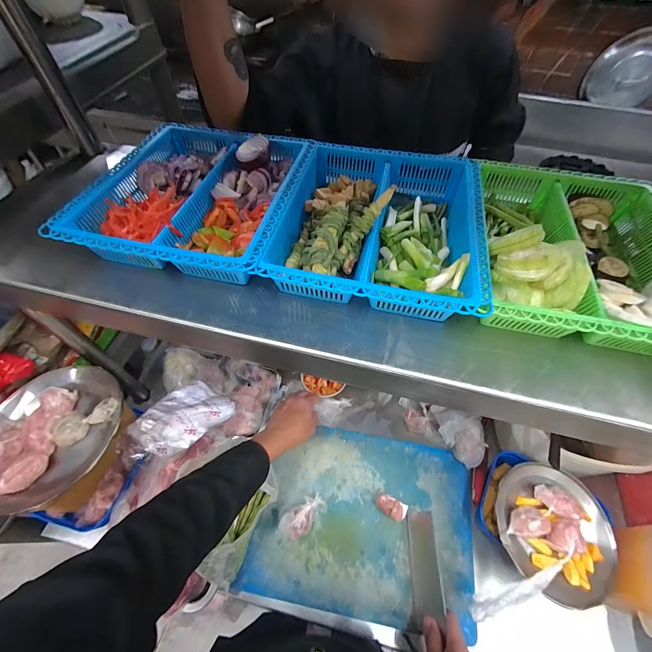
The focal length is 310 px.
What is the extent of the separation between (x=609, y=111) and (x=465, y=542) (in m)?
2.019

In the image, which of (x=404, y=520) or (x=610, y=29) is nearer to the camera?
(x=404, y=520)

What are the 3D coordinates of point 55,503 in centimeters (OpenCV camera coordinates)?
(-42.6, 28.1, 49.3)

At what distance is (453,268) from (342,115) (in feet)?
1.727

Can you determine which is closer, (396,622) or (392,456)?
(396,622)

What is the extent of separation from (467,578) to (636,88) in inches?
83.33

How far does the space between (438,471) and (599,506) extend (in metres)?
0.271

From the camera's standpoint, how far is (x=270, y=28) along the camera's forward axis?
1478 millimetres

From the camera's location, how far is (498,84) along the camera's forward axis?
0.639 meters

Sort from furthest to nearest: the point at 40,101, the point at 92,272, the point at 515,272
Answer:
the point at 40,101 → the point at 92,272 → the point at 515,272

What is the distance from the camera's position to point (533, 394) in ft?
0.908

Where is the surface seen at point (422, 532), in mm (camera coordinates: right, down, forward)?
(174, 372, 563)

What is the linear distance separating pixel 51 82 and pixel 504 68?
76.8 cm

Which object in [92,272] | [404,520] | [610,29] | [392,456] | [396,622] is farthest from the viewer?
[610,29]

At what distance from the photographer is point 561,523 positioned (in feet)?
1.681

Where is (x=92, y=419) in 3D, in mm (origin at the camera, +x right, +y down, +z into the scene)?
(-388, 155, 518)

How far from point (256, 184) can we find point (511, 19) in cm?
169.0

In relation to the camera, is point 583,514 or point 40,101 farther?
point 583,514

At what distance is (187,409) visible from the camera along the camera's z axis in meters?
0.573

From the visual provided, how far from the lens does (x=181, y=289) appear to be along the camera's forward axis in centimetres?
34.0

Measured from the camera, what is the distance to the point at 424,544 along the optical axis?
55.3 cm

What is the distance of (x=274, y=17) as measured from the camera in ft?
4.754

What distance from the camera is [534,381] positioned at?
280mm
